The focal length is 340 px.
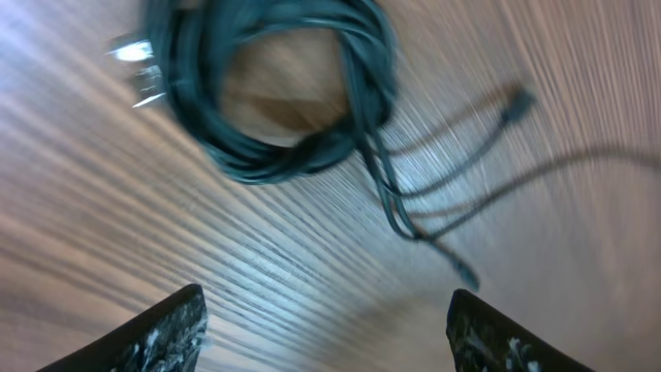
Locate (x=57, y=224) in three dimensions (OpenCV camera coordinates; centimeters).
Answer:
(-12.1, 1.7, 14.6)

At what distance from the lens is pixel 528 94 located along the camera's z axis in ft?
0.557

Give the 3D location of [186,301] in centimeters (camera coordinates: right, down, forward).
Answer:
(-3.7, 2.9, 8.4)

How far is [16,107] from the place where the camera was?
0.119 metres

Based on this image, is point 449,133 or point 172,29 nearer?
point 172,29

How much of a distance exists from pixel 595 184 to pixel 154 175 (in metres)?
0.267

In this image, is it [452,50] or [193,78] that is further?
[452,50]

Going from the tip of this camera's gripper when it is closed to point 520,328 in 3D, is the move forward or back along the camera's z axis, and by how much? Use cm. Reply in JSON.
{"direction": "back", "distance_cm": 2.5}

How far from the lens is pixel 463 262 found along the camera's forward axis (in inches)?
9.19

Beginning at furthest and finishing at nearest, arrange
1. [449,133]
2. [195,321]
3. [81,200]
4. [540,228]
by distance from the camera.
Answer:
[540,228] > [449,133] > [81,200] > [195,321]

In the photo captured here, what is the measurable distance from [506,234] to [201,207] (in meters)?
0.196

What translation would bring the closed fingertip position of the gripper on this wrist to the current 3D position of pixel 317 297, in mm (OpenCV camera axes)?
(-8, 37, 120)

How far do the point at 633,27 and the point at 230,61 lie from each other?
19.4 centimetres

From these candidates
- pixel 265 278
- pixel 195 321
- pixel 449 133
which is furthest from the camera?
pixel 265 278

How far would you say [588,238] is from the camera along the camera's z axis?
0.844ft

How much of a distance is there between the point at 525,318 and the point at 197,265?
290mm

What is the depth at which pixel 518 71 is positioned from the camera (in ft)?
0.529

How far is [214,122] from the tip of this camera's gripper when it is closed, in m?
0.076

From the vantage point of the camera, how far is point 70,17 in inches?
4.28

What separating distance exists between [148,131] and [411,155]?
0.121m

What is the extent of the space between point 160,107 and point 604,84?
0.221 metres

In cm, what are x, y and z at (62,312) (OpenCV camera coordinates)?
(-14.0, 6.5, 17.2)

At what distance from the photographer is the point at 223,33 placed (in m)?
0.112

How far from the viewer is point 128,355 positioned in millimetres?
61

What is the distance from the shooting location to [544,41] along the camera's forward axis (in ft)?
0.512

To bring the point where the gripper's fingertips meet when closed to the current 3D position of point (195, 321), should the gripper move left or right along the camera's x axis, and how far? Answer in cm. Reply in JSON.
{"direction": "left", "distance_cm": 3.6}

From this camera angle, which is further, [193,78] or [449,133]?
[449,133]
